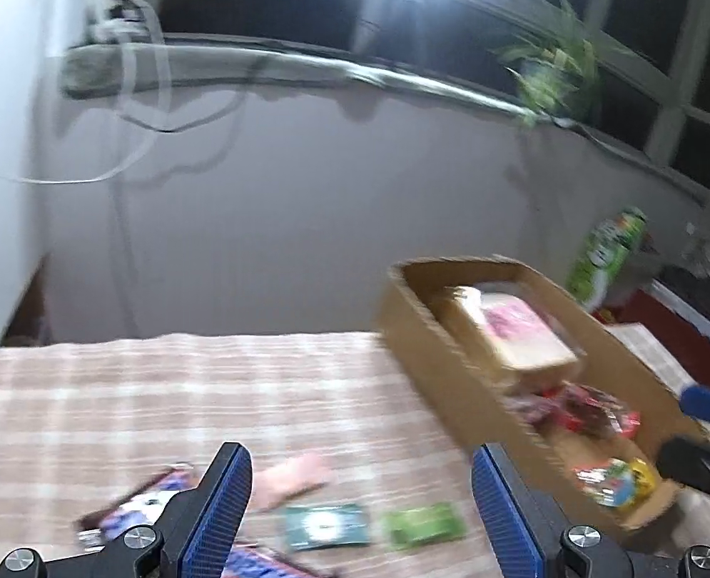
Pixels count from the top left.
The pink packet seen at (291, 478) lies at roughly 22.5 cm from the camera.
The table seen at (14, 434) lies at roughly 19.6 cm from the camera.
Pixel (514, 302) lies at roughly 37.1 cm from the camera.
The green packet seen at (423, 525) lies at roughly 21.3 cm from the camera.
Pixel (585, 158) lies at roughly 79.5 cm from the camera.
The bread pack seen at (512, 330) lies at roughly 33.8 cm from the camera.
